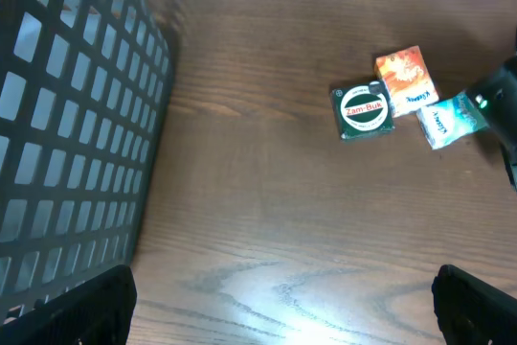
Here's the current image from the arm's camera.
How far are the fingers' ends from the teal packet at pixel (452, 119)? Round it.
34 centimeters
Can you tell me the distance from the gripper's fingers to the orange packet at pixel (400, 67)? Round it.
35 centimeters
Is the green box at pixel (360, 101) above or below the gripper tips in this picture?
above
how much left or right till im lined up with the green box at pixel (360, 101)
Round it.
right: 9 centimeters
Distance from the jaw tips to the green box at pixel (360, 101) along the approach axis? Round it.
30 centimeters
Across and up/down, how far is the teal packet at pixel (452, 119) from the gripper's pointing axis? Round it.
right: 20 centimeters, down: 3 centimeters
